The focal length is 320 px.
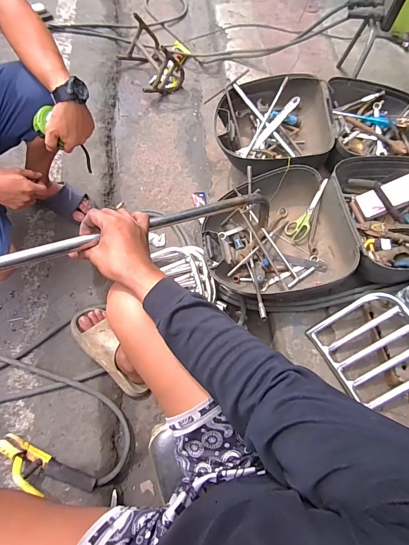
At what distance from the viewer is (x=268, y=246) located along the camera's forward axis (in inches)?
40.23

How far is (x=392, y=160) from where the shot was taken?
102.4cm

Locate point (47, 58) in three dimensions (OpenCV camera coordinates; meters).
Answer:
(-0.314, -0.430, 0.629)

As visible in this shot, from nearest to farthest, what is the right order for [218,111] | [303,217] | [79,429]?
[79,429], [303,217], [218,111]

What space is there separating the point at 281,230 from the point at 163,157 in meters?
0.617

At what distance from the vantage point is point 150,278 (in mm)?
441

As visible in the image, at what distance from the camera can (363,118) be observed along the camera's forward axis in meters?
1.171

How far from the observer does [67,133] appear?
70.2cm

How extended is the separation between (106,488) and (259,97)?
52.60 inches

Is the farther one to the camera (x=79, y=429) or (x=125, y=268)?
(x=79, y=429)

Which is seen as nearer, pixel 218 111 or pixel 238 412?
pixel 238 412

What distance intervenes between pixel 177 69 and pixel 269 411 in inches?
60.40

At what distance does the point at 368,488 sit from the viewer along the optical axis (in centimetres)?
23.1

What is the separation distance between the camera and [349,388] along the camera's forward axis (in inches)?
33.13

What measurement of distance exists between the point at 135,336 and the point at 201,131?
3.835 feet

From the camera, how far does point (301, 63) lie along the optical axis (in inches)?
54.99

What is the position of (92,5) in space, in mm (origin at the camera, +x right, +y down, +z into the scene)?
(-568, -1352, 1585)

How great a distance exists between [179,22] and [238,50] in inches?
21.09

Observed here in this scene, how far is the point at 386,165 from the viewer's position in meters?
1.032

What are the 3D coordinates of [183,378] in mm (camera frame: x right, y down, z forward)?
(-31, 155, 475)

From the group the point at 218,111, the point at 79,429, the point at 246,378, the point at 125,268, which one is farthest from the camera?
the point at 218,111

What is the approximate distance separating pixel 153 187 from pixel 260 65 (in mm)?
712

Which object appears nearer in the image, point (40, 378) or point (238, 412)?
point (238, 412)
